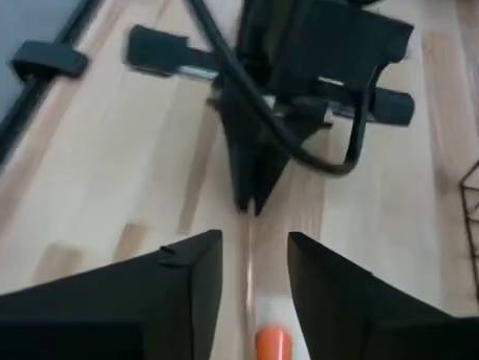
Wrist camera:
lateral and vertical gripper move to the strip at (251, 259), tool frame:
0.3 inches to the right; 2.7 inches down
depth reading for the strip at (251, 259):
9.0 inches
